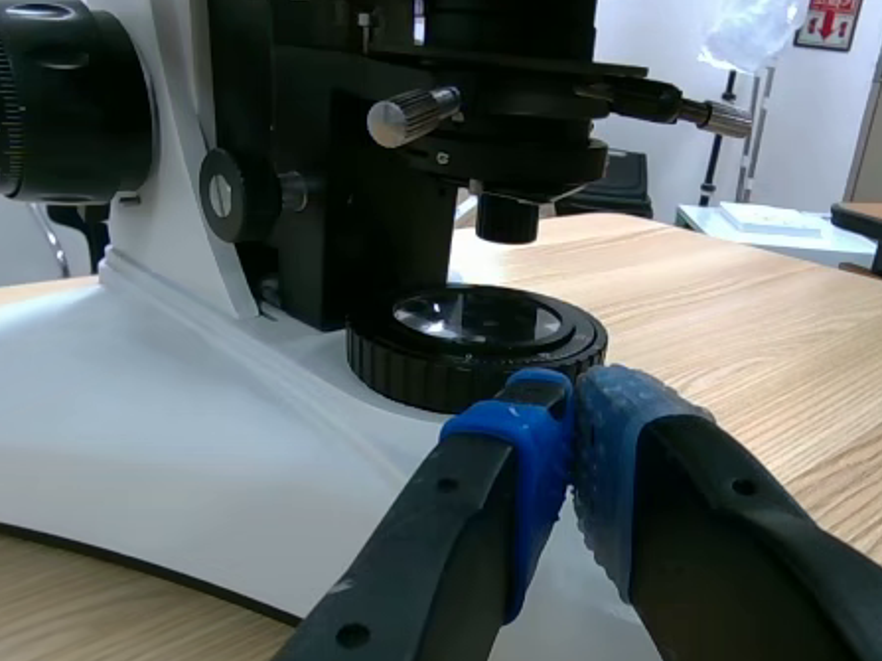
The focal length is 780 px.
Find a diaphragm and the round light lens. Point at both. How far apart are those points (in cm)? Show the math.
Diaphragm: at (529, 119), depth: about 17.5 cm
Round light lens: at (476, 330), depth: about 18.4 cm
Gap across the image: about 4.8 cm
Depth gap = 18.4 - 17.5 = 0.9 cm
Distance = sqrt(gap across the image^2 + depth gap^2) = sqrt(4.8^2 + 0.9^2) = 4.9 cm
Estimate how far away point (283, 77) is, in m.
0.190
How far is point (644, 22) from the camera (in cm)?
251.1
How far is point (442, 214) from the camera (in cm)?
21.9
